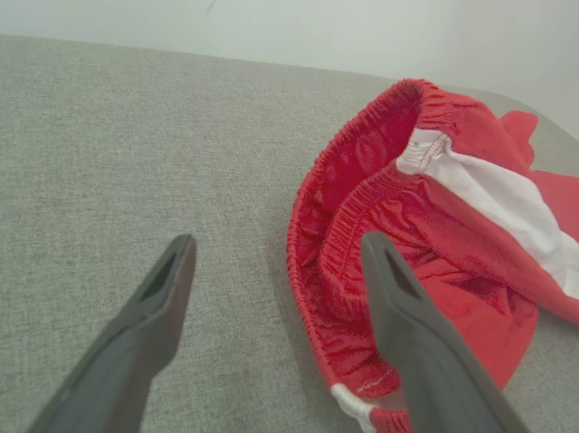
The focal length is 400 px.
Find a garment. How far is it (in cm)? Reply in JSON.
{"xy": [511, 239], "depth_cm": 19.0}
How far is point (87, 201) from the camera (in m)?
0.20
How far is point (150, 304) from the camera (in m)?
0.08
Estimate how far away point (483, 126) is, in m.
0.18
